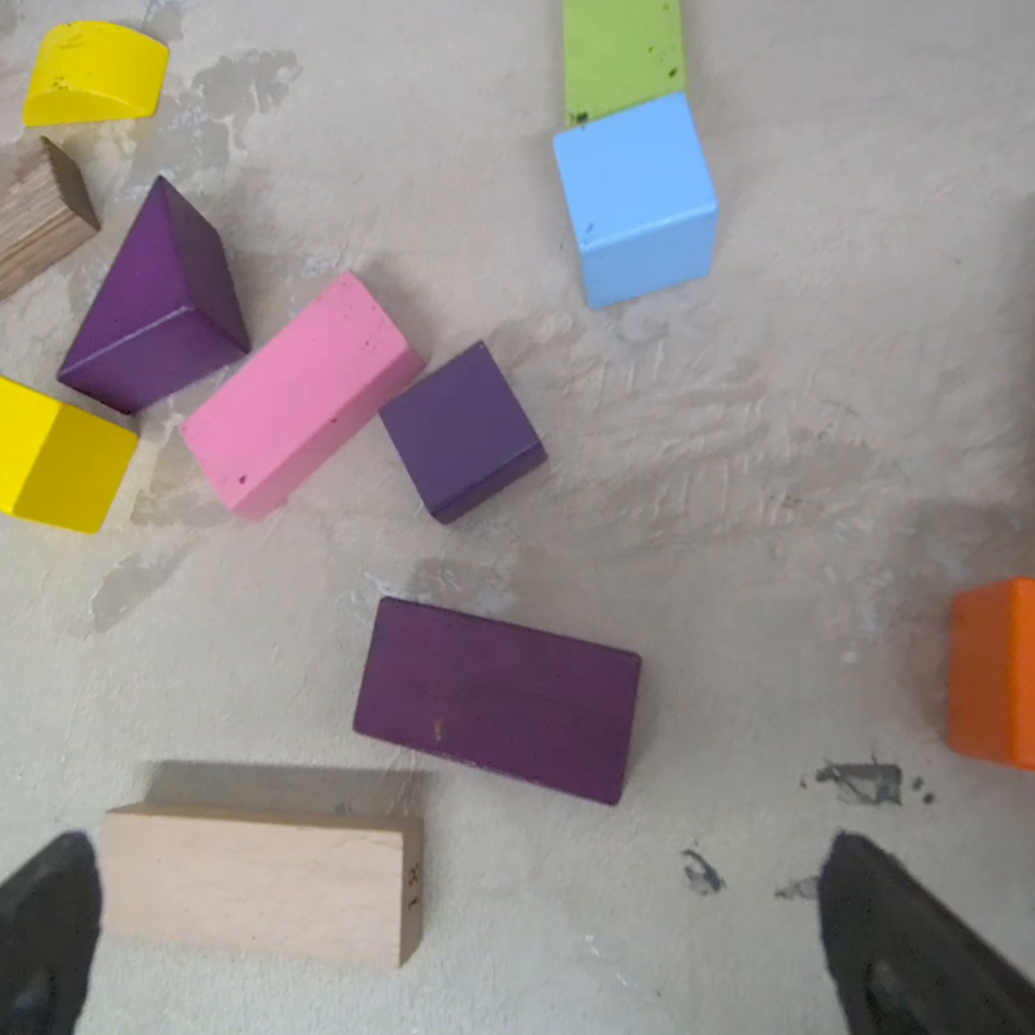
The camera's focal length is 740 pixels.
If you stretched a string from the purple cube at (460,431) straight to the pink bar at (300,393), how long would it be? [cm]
4.5 cm
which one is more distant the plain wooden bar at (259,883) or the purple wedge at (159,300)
The purple wedge
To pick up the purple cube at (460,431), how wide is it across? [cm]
3.1 cm
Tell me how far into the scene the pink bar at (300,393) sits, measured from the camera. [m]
0.190 m
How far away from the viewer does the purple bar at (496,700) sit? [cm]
16.0 cm
